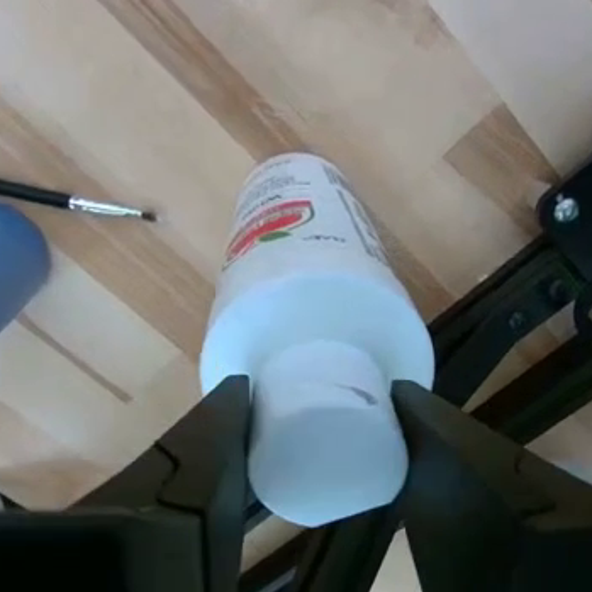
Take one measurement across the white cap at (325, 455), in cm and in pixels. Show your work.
Real size ≈ 3.1 cm
Edges: (297, 347), (342, 518)
Size in pixels = √((342 - 297)² + (518 - 347)²) = 177 px
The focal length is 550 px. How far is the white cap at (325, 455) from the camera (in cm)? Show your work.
Depth = focal length · real size / size in pixels = 550 · 3.1 / 177 = 9.6 cm
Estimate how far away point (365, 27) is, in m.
0.208
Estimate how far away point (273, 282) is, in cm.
10.8
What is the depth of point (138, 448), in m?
0.298
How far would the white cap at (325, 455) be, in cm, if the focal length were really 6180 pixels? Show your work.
Depth = focal length · real size / size in pixels = 6180 · 3.1 / 177 = 108.2 cm
